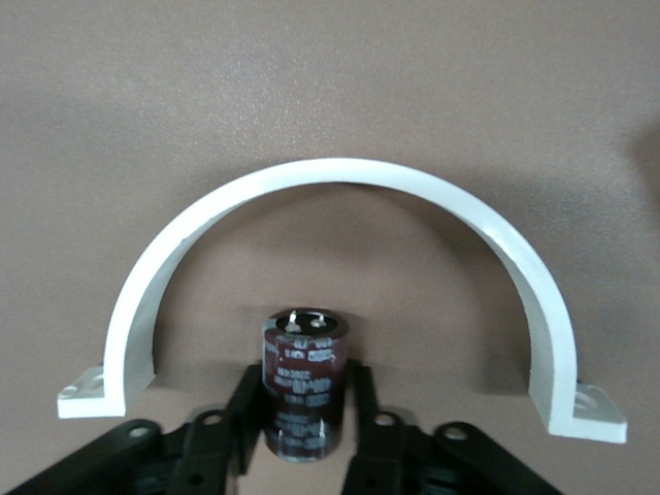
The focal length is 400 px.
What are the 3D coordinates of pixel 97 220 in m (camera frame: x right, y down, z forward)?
(-0.090, -0.012, 0.151)

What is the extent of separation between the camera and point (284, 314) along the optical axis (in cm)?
14.8

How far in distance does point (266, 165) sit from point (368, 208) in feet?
0.131

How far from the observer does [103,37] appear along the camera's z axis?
137mm

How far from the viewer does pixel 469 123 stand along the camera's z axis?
138 mm

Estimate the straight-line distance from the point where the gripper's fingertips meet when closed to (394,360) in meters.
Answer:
0.040

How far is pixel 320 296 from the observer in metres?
0.153

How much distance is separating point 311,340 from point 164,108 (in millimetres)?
96

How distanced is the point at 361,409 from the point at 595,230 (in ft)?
0.345

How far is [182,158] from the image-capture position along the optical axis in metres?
0.144

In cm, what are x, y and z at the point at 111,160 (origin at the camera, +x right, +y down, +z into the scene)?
(-8.1, -3.4, 14.6)

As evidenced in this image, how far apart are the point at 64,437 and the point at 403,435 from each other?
15.3 cm

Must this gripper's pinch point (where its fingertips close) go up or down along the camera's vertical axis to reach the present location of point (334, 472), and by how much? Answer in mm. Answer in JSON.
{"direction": "down", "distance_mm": 32}

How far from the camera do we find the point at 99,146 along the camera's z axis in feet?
0.475

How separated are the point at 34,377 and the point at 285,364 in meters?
0.116

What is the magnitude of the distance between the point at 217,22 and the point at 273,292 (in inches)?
3.81

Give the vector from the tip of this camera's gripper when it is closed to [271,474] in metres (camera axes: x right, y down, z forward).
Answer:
(-0.016, 0.034, 0.007)

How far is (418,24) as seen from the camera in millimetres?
132

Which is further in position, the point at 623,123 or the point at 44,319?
the point at 44,319

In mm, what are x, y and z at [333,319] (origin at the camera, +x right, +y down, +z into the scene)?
(0, 25, 147)

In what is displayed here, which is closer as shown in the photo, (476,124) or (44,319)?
(476,124)

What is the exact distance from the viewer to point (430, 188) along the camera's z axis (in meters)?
0.120

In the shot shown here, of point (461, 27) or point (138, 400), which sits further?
point (138, 400)

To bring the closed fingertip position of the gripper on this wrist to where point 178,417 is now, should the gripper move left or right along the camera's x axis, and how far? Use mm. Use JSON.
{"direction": "left", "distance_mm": 55}

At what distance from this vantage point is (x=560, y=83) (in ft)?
0.439
